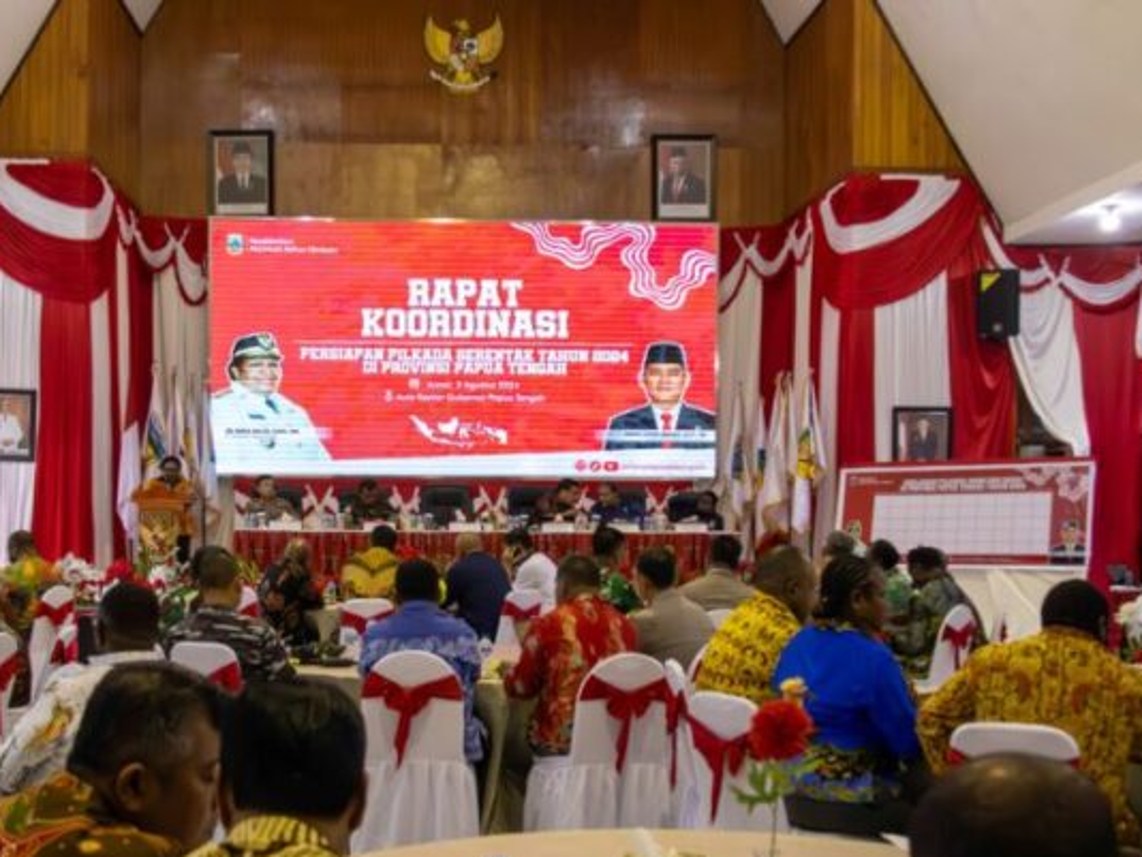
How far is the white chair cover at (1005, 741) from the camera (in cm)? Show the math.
Opposite edges: (948, 741), (1078, 744)
Physical span ≈ 28.7 cm
Span in pixels = sqrt((1078 - 948)^2 + (744 - 741)^2) = 130 px
Focal length ≈ 1410 px
Distance from the camera = focal length * physical span / span in pixels = 1410 * 28.7 / 130 = 311.3 cm
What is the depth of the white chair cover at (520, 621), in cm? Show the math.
Opposite edges: (536, 591), (497, 644)
Physical span ≈ 30.7 cm
Span in pixels = sqrt((536 - 497)^2 + (644 - 591)^2) = 66 px
Distance from the camera = focal length * physical span / span in pixels = 1410 * 30.7 / 66 = 655.9 cm
